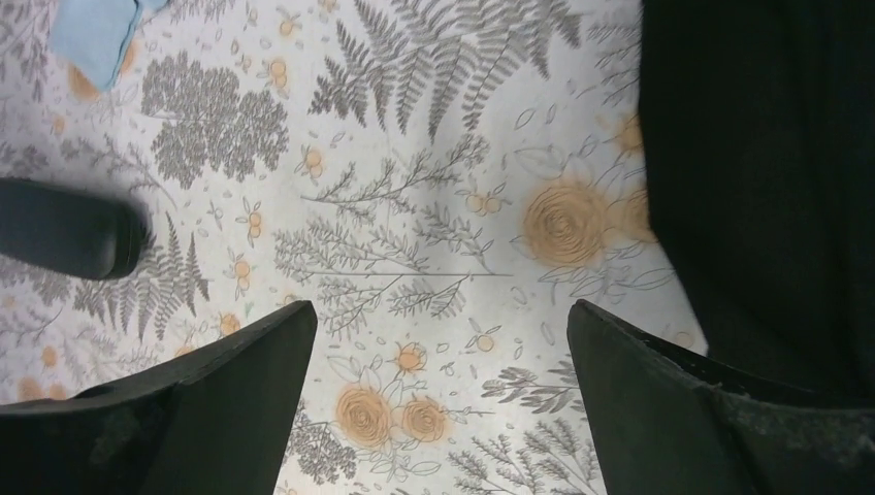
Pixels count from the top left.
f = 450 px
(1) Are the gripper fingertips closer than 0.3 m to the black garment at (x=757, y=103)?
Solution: Yes.
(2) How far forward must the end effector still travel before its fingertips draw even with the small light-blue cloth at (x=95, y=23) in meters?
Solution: About 0.249 m.
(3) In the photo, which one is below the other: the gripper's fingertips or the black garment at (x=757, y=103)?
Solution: The gripper's fingertips appear below the black garment at (x=757, y=103) in the photo.
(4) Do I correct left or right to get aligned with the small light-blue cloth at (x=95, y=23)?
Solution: Left, judging by the image.
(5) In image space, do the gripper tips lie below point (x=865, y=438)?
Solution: No.
